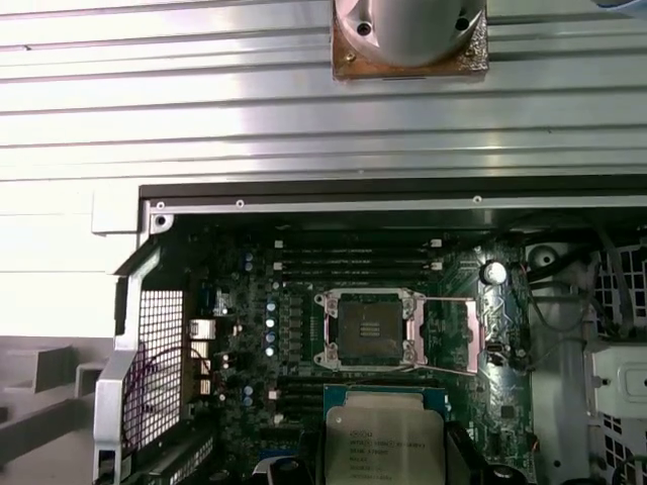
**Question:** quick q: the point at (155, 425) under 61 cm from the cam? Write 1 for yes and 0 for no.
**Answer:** 1

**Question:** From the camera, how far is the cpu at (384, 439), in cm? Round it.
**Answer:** 14

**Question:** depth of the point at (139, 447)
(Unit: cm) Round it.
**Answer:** 25

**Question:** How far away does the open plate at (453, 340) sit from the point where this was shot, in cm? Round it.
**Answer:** 36

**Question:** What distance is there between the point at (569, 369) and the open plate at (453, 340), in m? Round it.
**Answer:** 0.10

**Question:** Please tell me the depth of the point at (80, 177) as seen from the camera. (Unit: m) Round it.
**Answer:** 0.40

